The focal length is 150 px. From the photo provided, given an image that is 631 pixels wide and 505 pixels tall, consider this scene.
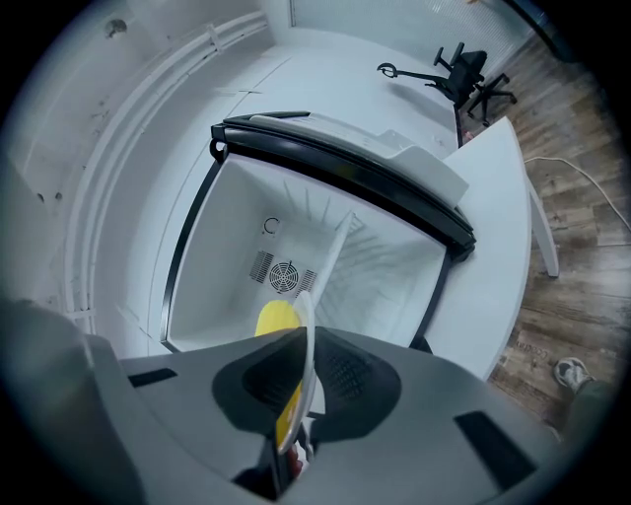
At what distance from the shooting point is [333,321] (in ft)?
1.32

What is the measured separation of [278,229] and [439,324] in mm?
426

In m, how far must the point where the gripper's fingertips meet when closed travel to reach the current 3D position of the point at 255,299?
0.34

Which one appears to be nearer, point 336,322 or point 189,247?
point 189,247

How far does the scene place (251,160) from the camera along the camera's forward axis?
0.21 m

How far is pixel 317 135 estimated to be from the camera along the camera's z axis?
0.556 ft

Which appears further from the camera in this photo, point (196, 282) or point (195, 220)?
point (196, 282)

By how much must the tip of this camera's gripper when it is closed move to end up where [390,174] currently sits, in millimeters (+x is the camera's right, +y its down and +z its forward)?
(109, -154, 61)

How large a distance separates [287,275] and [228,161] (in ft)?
0.97

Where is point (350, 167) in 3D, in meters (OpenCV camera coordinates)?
(0.048, -0.107, 0.170)

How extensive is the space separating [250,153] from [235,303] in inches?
15.21

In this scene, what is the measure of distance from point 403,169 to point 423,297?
20.9cm

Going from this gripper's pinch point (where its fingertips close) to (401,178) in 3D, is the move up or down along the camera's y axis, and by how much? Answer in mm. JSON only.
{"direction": "up", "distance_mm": 150}

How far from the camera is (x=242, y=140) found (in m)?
0.17

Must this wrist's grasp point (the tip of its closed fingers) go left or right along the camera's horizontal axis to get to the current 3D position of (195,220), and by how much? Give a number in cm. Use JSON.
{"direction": "left", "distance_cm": 18.1}

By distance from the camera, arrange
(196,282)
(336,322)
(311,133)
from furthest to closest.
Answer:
(336,322)
(196,282)
(311,133)

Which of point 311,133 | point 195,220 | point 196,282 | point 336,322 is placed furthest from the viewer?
point 336,322

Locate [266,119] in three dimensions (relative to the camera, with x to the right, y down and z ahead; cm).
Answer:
(-6.7, -19.4, 17.0)

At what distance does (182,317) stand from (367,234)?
16.22 inches

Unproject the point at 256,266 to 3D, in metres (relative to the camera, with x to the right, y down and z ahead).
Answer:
(-0.157, 0.041, 0.405)

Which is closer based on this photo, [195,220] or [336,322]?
[195,220]

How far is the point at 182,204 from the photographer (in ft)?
2.73

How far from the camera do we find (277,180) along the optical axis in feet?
0.76

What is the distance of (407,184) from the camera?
169mm

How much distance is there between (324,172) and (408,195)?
122mm

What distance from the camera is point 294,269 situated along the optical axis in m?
0.40

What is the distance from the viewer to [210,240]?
24.4 centimetres
